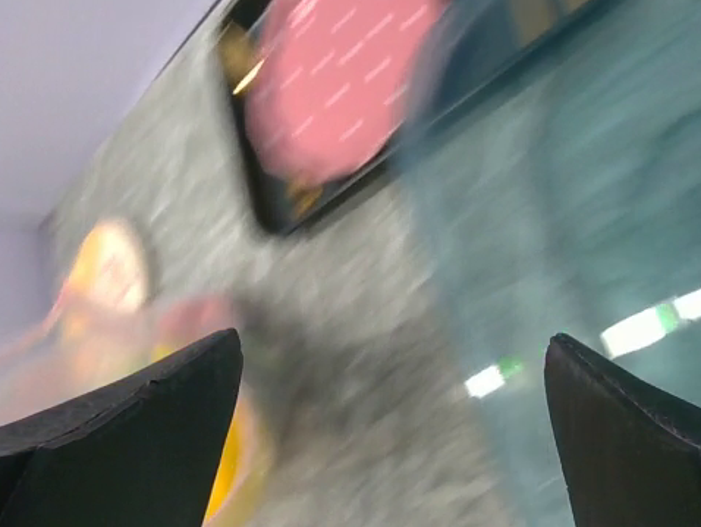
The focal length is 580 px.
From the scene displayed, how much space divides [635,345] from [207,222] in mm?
420

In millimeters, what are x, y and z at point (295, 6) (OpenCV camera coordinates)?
(-44, -211, 483)

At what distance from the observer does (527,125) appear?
13.34 inches

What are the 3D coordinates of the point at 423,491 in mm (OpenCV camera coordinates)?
(47, 148, 367)

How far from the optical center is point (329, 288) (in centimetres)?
44.8

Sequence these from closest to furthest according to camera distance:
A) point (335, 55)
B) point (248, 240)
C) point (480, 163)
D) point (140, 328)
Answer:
1. point (480, 163)
2. point (335, 55)
3. point (248, 240)
4. point (140, 328)

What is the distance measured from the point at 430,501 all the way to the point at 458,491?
2.4cm

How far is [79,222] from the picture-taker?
0.80 m

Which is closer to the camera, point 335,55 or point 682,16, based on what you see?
point 682,16

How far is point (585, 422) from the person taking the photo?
0.358 feet

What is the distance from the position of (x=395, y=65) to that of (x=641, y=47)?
0.546ft

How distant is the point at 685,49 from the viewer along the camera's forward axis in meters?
0.28

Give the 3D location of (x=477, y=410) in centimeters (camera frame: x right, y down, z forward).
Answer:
(7.8, 9.0, 34.4)

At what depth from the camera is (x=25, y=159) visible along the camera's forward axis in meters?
0.78

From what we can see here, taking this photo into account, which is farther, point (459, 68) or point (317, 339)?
point (317, 339)

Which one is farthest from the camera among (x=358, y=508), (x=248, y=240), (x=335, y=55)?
(x=248, y=240)

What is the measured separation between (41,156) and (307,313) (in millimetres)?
510

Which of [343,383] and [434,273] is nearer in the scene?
[434,273]

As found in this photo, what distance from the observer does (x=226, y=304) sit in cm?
54.3

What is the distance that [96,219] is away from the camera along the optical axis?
763mm

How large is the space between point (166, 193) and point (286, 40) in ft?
0.77

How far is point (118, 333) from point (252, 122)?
30.7 cm

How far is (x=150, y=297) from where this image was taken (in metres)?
0.64
